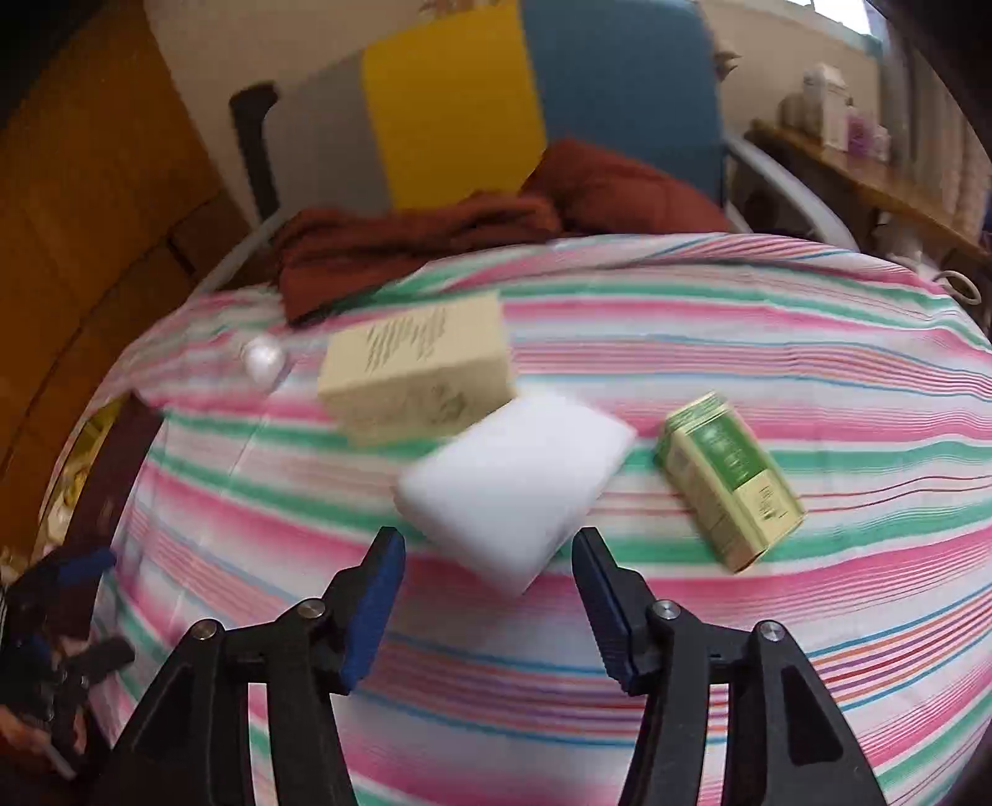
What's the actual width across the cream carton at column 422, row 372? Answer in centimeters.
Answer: 6.9 cm
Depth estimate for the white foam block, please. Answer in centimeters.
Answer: 12.3 cm
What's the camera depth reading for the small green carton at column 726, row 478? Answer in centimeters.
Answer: 12.6 cm
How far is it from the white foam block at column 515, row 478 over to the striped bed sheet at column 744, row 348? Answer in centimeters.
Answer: 17.5 cm
